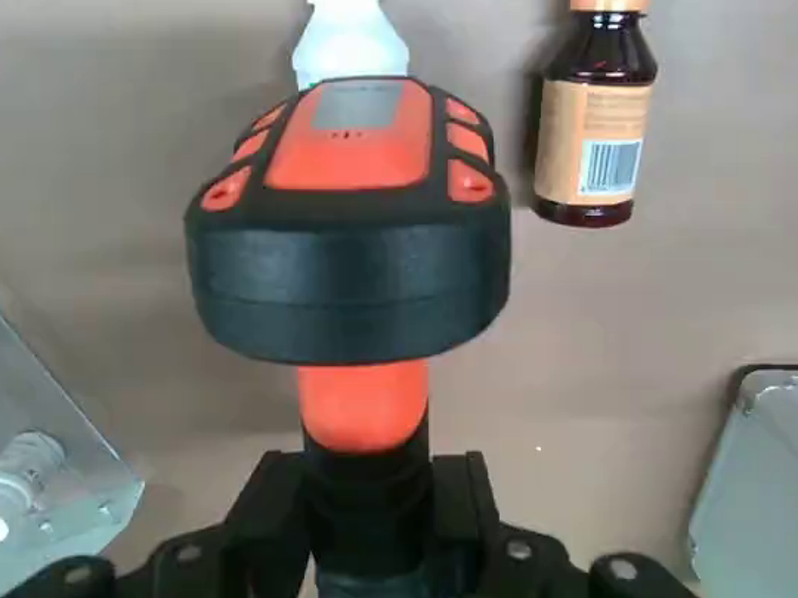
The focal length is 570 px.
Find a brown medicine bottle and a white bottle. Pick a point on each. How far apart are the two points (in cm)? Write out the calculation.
Brown medicine bottle: pixel (600, 77), depth ≈ 21.6 cm
White bottle: pixel (350, 40), depth ≈ 20.8 cm
Difference in the image plane ≈ 9.5 cm
Depth difference = 21.6 − 20.8 = 0.8 cm
Straight-line distance = √(difference in the image plane² + depth difference²) = √(9.5² + 0.8²) = 9.5 cm
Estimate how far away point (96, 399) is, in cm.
33.1
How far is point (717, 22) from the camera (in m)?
0.242
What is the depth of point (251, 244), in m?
0.082
